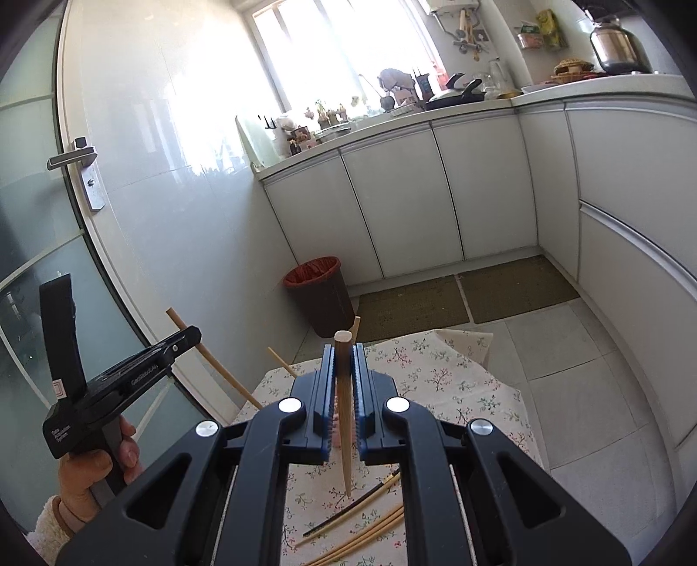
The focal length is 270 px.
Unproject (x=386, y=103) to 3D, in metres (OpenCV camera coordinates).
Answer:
(0.259, -1.123, 1.340)

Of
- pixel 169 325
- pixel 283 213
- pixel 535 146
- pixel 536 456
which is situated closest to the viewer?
pixel 536 456

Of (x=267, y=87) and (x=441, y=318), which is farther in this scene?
(x=267, y=87)

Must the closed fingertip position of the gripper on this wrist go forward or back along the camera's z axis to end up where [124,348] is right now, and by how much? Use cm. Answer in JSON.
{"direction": "forward", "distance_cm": 25.4}

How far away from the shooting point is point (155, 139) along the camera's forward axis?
587 mm

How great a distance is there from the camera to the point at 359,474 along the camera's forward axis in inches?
14.28

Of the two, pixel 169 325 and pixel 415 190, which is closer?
pixel 169 325

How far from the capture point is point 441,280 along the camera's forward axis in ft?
4.10

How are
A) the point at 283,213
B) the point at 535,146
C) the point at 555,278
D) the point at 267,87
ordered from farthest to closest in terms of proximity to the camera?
the point at 267,87
the point at 283,213
the point at 555,278
the point at 535,146

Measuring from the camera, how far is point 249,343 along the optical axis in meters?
0.90

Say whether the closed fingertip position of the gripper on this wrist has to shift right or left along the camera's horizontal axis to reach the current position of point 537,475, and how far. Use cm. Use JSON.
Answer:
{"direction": "right", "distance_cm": 4.8}

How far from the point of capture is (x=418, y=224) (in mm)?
1129

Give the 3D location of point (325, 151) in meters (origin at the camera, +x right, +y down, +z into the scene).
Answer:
(-0.079, -0.574, 1.025)

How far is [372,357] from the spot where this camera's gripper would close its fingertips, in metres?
0.48

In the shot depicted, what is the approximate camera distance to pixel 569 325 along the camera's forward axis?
688 mm

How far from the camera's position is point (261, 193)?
114.2 cm

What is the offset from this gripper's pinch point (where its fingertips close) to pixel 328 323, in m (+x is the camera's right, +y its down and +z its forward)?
(-0.068, 0.120, 1.034)

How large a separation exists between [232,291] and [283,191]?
551 mm

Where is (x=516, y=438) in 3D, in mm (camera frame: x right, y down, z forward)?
(268, 234, 303)

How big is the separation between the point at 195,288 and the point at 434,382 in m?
0.69

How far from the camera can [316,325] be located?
3.887 ft

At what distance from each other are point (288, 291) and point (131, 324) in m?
0.82

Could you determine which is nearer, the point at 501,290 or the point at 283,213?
the point at 501,290

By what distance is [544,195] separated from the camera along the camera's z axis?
83.1 centimetres

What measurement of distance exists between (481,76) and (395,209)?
1027 mm

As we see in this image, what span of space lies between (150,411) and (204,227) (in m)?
0.60

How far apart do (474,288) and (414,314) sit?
0.986ft
